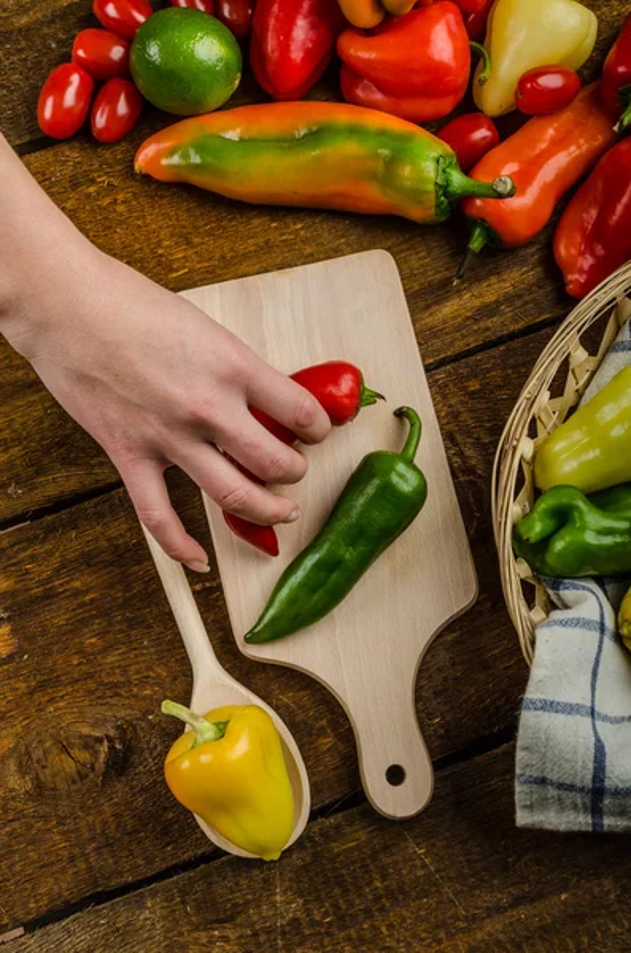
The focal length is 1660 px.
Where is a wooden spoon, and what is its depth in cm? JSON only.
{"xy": [223, 686], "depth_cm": 84.9}
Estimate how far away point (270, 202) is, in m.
0.888
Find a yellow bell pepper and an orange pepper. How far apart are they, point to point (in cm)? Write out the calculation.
Yellow bell pepper: at (234, 775), depth ≈ 80.9 cm
Orange pepper: at (539, 170), depth ≈ 87.5 cm
Difference in the image plane ≈ 34.5 cm
Depth difference = 87.5 − 80.9 = 6.6 cm
Distance = √(difference in the image plane² + depth difference²) = √(34.5² + 6.6²) = 35.1 cm
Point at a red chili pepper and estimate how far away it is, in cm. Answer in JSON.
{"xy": [340, 412], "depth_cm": 83.7}
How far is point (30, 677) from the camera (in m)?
0.864
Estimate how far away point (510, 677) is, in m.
0.863
